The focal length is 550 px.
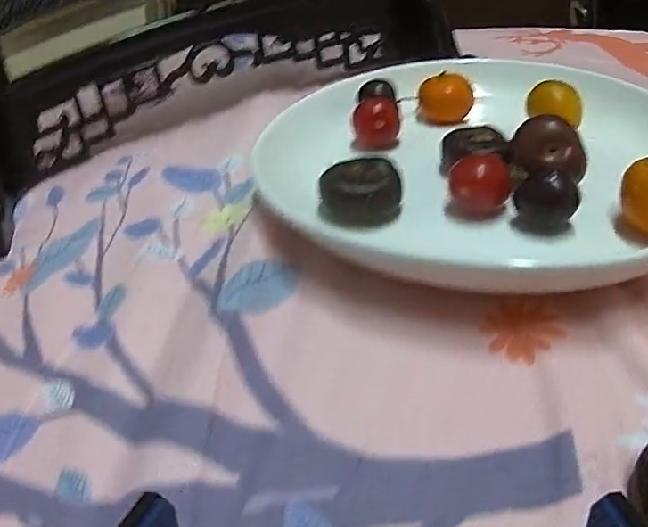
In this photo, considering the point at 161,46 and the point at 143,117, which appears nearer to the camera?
the point at 161,46

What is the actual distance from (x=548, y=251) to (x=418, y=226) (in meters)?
0.06

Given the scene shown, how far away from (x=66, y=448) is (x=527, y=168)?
236 mm

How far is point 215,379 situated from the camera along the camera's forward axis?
20.1 centimetres

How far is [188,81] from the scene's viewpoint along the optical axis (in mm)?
407

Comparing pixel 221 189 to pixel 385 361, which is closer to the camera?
pixel 385 361

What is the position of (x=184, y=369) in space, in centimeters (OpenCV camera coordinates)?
(-5.5, 4.0, 20.8)

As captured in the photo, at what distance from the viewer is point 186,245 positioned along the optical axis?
280mm

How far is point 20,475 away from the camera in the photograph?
7.09 inches

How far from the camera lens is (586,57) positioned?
0.46m

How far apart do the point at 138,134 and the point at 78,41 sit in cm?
84.4

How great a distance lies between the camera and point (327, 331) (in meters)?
0.21

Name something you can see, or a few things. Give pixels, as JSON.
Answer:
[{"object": "white plate", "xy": [381, 243]}]

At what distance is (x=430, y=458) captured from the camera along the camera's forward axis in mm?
162

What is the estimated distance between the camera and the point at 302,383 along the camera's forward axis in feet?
0.64

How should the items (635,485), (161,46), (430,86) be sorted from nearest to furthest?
(635,485) → (430,86) → (161,46)

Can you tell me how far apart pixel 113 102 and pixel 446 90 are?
0.802ft

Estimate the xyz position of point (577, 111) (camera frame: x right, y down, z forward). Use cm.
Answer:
(14.9, -9.7, 29.8)
